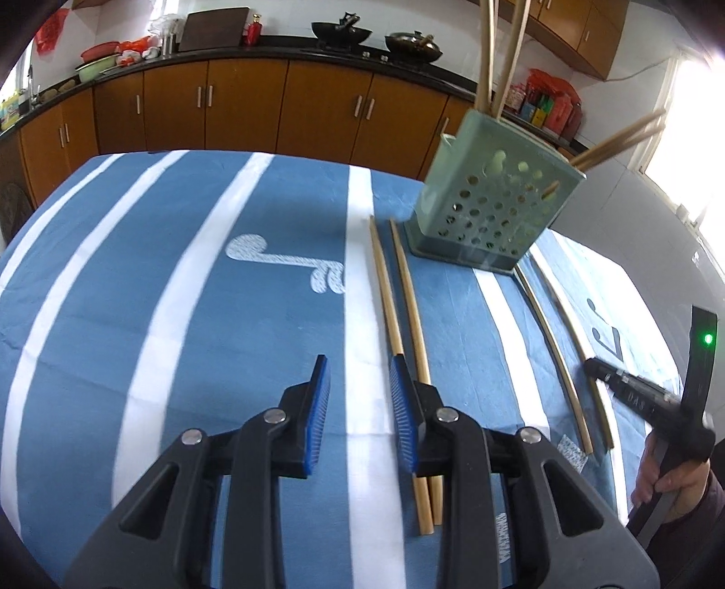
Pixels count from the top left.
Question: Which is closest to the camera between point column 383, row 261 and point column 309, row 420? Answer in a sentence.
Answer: Between point column 383, row 261 and point column 309, row 420, the lens is nearest to point column 309, row 420.

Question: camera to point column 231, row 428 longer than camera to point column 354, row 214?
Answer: No

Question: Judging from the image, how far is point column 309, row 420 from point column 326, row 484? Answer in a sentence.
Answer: Measured in 3D, the distance from point column 309, row 420 to point column 326, row 484 is 7.1cm.

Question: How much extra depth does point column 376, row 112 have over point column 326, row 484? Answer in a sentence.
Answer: The front-to-back separation from point column 326, row 484 back to point column 376, row 112 is 97.8cm.

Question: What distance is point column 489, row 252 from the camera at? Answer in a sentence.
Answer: Seen from the camera, point column 489, row 252 lies at a depth of 25.5cm.

